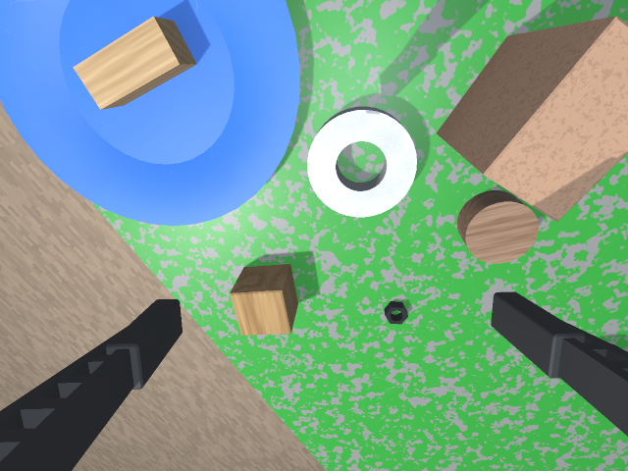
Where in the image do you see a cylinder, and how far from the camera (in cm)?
[497,227], 22.8 cm

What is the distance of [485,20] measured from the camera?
0.20 metres

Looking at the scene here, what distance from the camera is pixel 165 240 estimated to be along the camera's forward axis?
0.937 feet

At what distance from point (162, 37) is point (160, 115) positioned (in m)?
0.06

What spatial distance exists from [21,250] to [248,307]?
1544mm

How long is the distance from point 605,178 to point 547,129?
0.458 feet

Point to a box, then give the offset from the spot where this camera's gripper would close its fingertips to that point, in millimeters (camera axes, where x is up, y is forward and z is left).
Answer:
(548, 113), offset (71, 10, -78)

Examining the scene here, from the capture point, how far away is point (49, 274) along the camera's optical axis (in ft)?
4.59

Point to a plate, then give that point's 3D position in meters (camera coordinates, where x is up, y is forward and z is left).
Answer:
[168,130], at (0.072, 0.242, 0.099)

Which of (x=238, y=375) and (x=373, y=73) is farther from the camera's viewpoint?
(x=238, y=375)

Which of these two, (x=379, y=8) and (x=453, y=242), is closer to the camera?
(x=379, y=8)

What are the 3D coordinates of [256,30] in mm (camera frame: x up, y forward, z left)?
(118, 204, 33)

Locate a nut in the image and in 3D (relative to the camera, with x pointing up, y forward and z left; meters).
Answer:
[395, 317], at (-0.067, 0.289, -0.067)

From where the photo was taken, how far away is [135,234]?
286mm

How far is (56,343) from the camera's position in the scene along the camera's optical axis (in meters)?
1.57

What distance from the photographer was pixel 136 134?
0.25 m

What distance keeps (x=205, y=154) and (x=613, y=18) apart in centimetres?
21.7

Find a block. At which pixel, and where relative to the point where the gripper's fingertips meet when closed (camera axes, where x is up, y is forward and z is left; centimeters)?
[265, 299], offset (-1.9, 13.2, 4.3)

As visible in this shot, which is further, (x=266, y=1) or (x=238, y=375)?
(x=238, y=375)

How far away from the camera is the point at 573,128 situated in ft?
0.43

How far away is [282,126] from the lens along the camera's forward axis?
224mm

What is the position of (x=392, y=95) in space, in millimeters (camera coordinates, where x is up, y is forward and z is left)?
(87, 221, -49)
